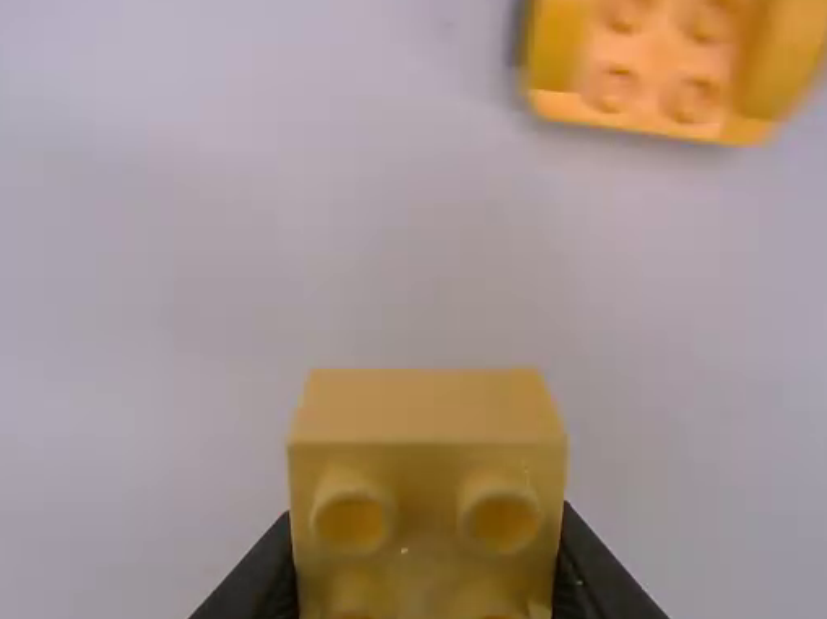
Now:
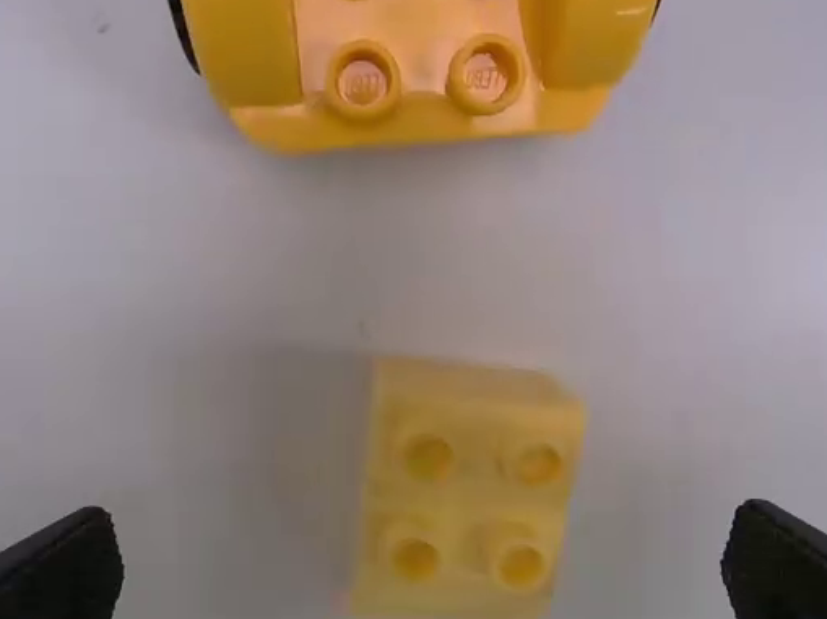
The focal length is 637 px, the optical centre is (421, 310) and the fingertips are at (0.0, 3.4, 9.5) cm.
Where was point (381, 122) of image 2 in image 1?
[618, 114]
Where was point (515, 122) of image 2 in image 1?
[706, 133]
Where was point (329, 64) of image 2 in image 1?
[596, 72]
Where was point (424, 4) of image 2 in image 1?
[666, 47]
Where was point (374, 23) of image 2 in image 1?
[630, 52]
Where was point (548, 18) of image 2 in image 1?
[746, 70]
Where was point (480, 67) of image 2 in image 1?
[692, 93]
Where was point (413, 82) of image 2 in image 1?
[646, 93]
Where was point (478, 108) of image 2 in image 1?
[684, 118]
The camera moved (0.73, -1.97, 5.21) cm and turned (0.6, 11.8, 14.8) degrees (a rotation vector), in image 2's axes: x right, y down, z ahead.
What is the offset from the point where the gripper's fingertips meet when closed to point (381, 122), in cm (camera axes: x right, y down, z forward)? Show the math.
In image 1: (618, 114)
Lens distortion: small
Corrected for the turn = (618, 114) rotated by (-0.6, -11.8, -14.8) degrees = (429, 102)
Parallax in x = 429 − 381 = 48 px
Pixels from centre = 429 − 421 = 8 px
Depth = (focal length × move right − pixels from centre × move ahead) / parallax = (637 × 0.73 − 8 × 5.21) / 48 = (465.01 − 41.68) / 48 = 423.33 / 48 = 8.8 cm
Right of the camera = (x − centre x) × depth / focal length = (381 − 421) × 8.8 / 637 = -0.6 cm
Down from the camera = (y − centre y) × depth / focal length = (122 − 310) × 8.8 / 637 = -2.6 cm
Offset = (right, down, depth) − fingertips = (-0.6, -2.6, 8.8) − (0.0, 3.4, 9.5) = (-0.6, -6.0, -0.7) cm
Between the fingers? no
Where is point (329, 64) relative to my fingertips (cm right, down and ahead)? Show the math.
In image 1: (596, 72)
Lens distortion: small
Corrected for the turn = (596, 72) rotated by (-0.6, -11.8, -14.8) degrees = (399, 66)
Parallax in x = 399 − 329 = 70 px
Pixels from centre = 399 − 421 = -22 px
Depth = (focal length × move right − pixels from centre × move ahead) / parallax = (637 × 0.73 − (-22) × 5.21) / 70 = (465.01 − (-114.62)) / 70 = 579.63 / 70 = 8.3 cm
Right of the camera = (x − centre x) × depth / focal length = (329 − 421) × 8.3 / 637 = -1.2 cm
Down from the camera = (y − centre y) × depth / focal length = (64 − 310) × 8.3 / 637 = -3.2 cm
Offset = (right, down, depth) − fingertips = (-1.2, -3.2, 8.3) − (0.0, 3.4, 9.5) = (-1.2, -6.6, -1.2) cm
Between the fingers? no
